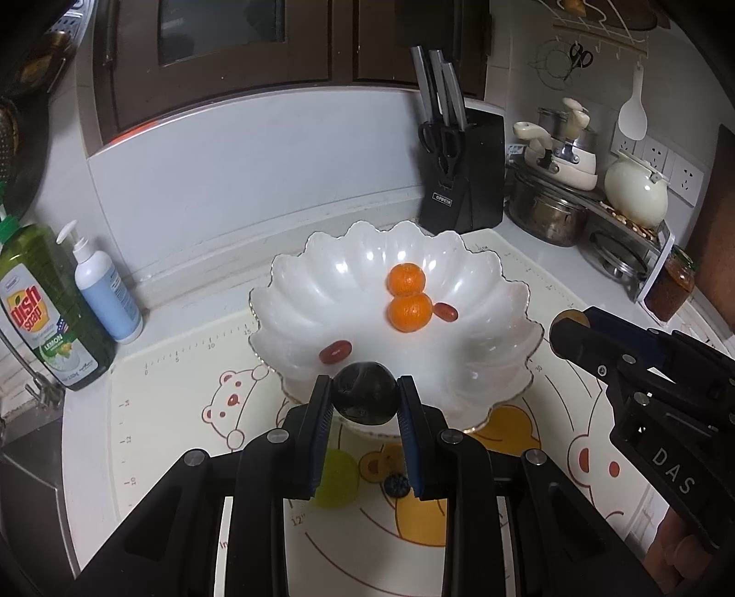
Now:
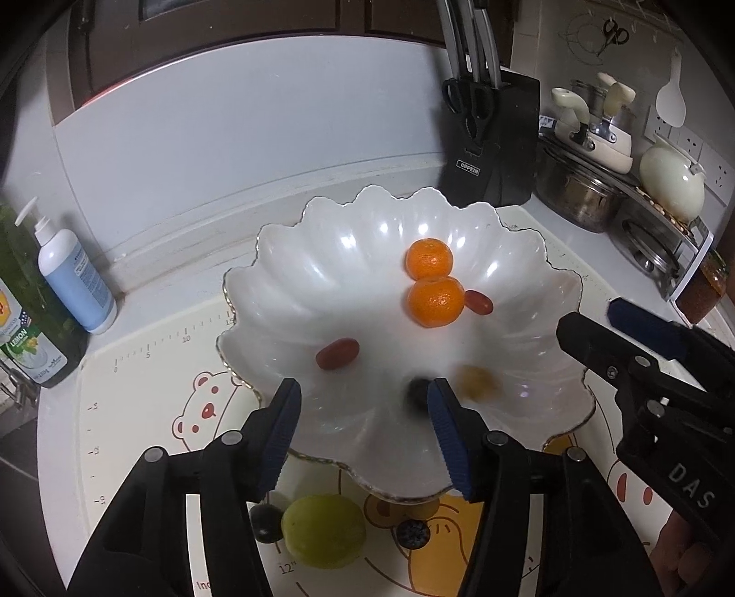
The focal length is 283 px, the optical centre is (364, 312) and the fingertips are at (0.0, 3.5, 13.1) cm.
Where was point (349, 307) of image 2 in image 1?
[343, 318]
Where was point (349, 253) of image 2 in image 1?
[343, 276]
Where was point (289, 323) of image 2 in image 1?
[299, 329]
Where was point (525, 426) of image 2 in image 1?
[475, 399]
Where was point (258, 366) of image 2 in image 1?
[278, 359]
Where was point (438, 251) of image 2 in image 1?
[412, 273]
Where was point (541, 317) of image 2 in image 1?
[494, 321]
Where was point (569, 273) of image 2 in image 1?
[520, 284]
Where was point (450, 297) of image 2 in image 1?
[420, 307]
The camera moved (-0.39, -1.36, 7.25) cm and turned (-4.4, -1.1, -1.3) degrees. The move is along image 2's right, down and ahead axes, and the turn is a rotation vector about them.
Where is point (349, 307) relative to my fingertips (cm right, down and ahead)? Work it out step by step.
Match in image 1: (343, 318)
Lens distortion: small
With the camera's turn undone = (343, 318) rotated by (4.4, 1.1, 1.3) degrees = (349, 296)
Disparity in y = 296 − 307 = -11 px
Pixels from centre = 296 − 312 = -16 px
Depth = (focal length × move down − pixels from centre × move ahead) / disparity = (283 × (-1.36) − (-16) × 7.25) / (-11) = (-384.88 − (-116)) / (-11) = -268.88 / (-11) = 24.4 cm
Right of the camera = (x − centre x) × depth / focal length = (349 − 364) × 24.4 / 283 = -1.3 cm
Down from the camera = (y − centre y) × depth / focal length = (307 − 312) × 24.4 / 283 = -0.4 cm
From the fingertips = (right, down, depth) − fingertips = (-1.3, -0.4, 24.4) − (0.0, 3.5, 13.1) = (-1.3, -3.9, 11.3) cm
Is that point where the fingertips would close? no
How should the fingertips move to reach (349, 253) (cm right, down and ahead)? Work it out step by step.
Match in image 1: (343, 276)
Lens distortion: small
With the camera's turn undone = (343, 276) rotated by (4.4, 1.1, 1.3) degrees = (349, 253)
Disparity in x = 349 − 349 = 0 px, too small to triangulate
Estimated depth ≈ 27.7 cm
Right of the camera = (x − centre x) × depth / focal length = (349 − 364) × 27.7 / 283 = -1.5 cm
Down from the camera = (y − centre y) × depth / focal length = (253 − 312) × 27.7 / 283 = -5.8 cm
From the fingertips = (right, down, depth) − fingertips = (-1.5, -5.8, 27.7) − (0.0, 3.5, 13.1) = (-1.5, -9.3, 14.6) cm
Is that point where the fingertips would close? no
